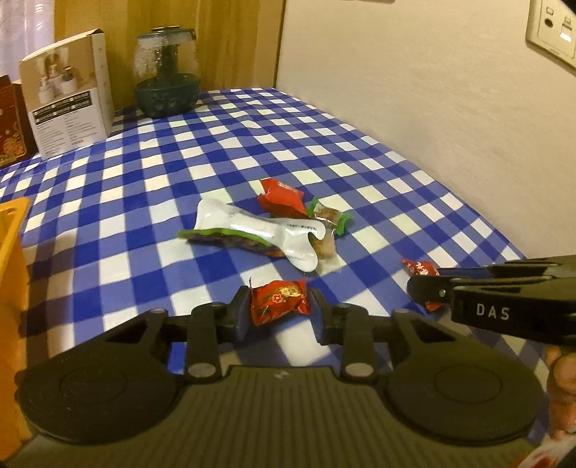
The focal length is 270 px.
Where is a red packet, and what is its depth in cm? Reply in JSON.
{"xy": [274, 299], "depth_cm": 14.9}
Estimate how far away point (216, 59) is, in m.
0.500
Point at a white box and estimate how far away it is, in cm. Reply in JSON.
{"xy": [71, 88], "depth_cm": 26.9}
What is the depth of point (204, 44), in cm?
45.9
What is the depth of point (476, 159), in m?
0.281
